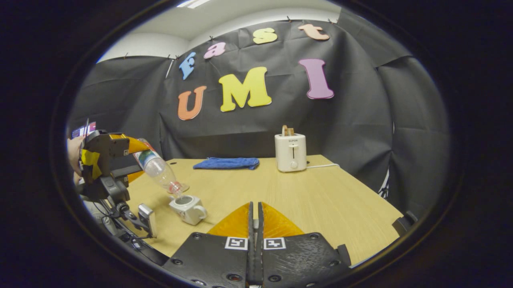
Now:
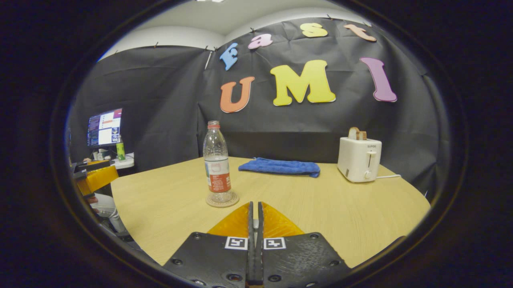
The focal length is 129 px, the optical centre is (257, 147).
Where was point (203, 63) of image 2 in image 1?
[165, 72]
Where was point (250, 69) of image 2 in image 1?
[203, 78]
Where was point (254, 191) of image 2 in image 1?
[201, 182]
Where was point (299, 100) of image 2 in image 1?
[241, 105]
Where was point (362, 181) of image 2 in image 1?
[291, 170]
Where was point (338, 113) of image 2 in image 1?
[274, 113]
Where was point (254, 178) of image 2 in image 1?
[204, 173]
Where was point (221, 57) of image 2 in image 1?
[180, 66]
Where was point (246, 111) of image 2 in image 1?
[199, 117]
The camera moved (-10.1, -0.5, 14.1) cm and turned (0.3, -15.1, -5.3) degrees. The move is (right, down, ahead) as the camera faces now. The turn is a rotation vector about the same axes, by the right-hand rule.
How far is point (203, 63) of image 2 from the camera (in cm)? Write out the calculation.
Same point in image 1: (165, 72)
Lens distortion: too large to triangulate
Depth by eye ≈ 107.2 cm
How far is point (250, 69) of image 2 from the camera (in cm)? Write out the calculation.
Same point in image 1: (203, 78)
Lens distortion: too large to triangulate
Depth by eye ≈ 80.0 cm
